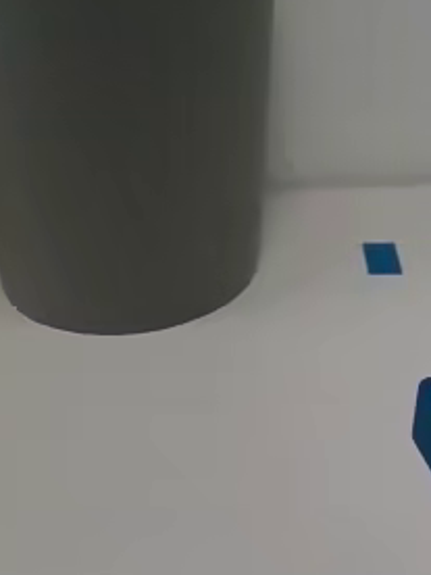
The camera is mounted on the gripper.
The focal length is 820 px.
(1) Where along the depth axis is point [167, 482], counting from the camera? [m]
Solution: ~0.345 m
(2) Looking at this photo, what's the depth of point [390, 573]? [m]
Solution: ~0.304 m
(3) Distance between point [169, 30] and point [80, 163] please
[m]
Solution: ~0.076 m
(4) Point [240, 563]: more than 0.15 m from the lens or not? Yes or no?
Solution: yes
